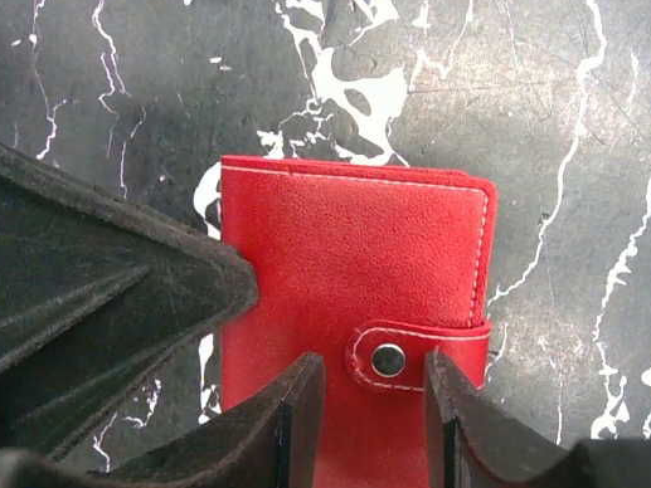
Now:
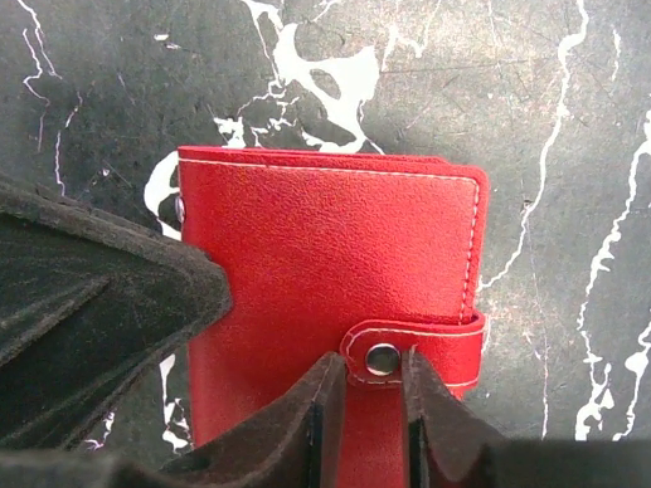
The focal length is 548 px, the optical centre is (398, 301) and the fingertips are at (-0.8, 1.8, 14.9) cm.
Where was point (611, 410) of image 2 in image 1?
[626, 424]
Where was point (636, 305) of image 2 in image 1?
out of view
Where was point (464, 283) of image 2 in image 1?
[471, 290]
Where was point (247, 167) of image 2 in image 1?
[273, 174]
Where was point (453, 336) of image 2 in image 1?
[457, 339]
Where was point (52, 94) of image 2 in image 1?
[121, 109]
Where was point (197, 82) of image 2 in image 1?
[244, 99]
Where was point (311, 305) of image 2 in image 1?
[326, 303]
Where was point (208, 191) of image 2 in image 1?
[242, 195]
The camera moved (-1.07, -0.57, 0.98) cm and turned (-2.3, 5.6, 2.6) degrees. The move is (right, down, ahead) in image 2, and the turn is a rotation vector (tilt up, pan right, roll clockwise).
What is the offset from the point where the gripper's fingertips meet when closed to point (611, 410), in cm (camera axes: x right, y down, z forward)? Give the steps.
In image 1: (626, 424)
Lens distortion: small
Without the rotation = (626, 424) rotated by (2.3, -5.6, -2.6) degrees = (569, 388)
Parallax in x = 569 − 611 = -42 px
Pixels from centre = 569 − 398 = 171 px
Depth = (focal length × move right − pixels from centre × move ahead) ÷ parallax = (548 × (-1.07) − 171 × 0.98) ÷ (-42) = (-586.36 − 167.58) ÷ (-42) = -753.94 ÷ (-42) = 18.0 cm
Right of the camera = (x − centre x) × depth ÷ focal length = (611 − 398) × 18.0 ÷ 548 = 7.0 cm
Down from the camera = (y − centre y) × depth ÷ focal length = (410 − 301) × 18.0 ÷ 548 = 3.6 cm
From the fingertips = (right, down, depth) − fingertips = (7.0, 3.6, 18.0) − (-0.8, 1.8, 14.9) = (7.8, 1.8, 3.1) cm
Is that point where the fingertips would close? no
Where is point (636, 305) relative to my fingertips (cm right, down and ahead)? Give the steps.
In image 1: out of view, so can't triangulate
Depth ≈ 16.8 cm
Right of the camera = (x − centre x) × depth ÷ focal length = (636 − 398) × 16.8 ÷ 548 = 7.3 cm
Down from the camera = (y − centre y) × depth ÷ focal length = (305 − 301) × 16.8 ÷ 548 = 0.1 cm
From the fingertips = (right, down, depth) − fingertips = (7.3, 0.1, 16.8) − (-0.8, 1.8, 14.9) = (8.1, -1.7, 1.9) cm
Is that point where the fingertips would close? no
